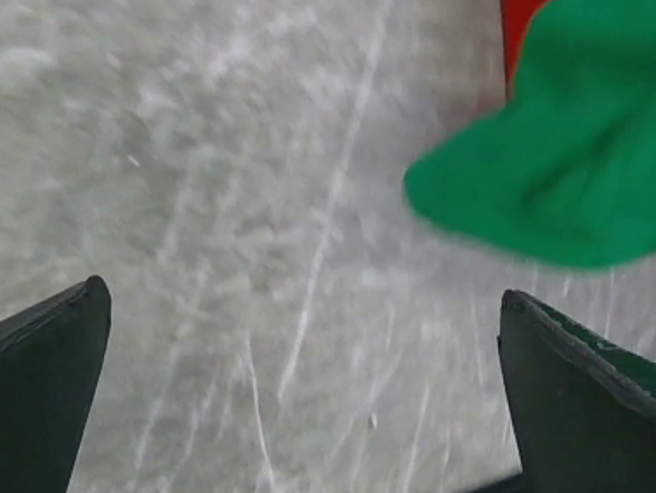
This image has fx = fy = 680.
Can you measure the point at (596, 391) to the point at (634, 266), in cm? 66.2
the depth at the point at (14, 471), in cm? 10.7
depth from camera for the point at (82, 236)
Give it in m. 0.366
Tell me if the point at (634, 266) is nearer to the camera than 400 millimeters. nope
